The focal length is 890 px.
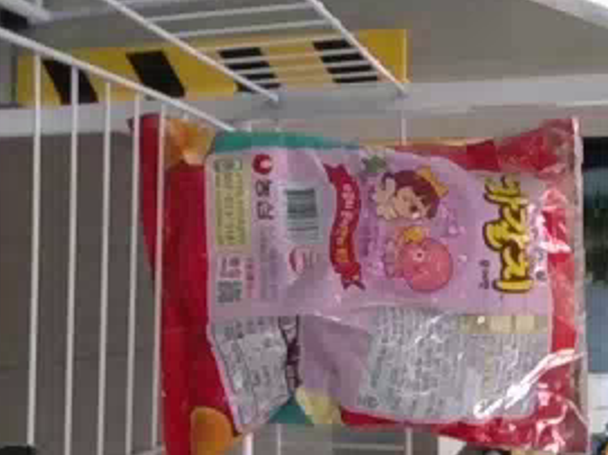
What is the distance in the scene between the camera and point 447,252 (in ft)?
1.376

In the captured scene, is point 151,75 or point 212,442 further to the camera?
point 151,75

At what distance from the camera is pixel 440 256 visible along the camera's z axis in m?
0.418

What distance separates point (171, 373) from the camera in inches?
16.46

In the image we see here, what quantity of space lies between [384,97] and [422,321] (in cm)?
13.5

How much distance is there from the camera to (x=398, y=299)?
0.410m

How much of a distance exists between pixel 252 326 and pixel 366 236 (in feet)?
0.220

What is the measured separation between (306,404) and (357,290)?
0.235 feet

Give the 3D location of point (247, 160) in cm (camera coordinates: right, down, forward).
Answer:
(-2.6, -3.2, 42.5)

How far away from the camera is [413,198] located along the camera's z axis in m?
0.425

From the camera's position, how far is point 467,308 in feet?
1.377

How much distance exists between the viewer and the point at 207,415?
41.0 cm

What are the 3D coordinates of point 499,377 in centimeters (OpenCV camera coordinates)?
(9.7, 7.5, 43.2)

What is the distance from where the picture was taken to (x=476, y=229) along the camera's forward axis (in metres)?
0.427

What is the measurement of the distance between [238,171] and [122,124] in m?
0.132

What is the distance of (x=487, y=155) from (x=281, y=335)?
148mm

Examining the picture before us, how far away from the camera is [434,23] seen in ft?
5.004

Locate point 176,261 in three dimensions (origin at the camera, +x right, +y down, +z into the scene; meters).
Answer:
(-0.058, 0.016, 0.418)

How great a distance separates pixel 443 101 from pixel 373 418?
0.568 feet
